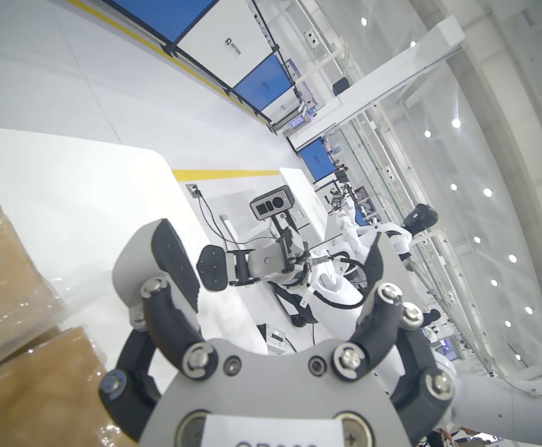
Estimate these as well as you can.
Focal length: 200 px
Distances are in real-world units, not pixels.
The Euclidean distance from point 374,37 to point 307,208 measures 5.9 meters.
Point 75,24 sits 1.2 meters from the camera.
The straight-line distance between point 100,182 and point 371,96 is 5.5 meters.
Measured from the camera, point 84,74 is 1.1 meters away.
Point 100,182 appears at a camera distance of 0.3 meters.
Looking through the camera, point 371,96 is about 4.4 meters away.
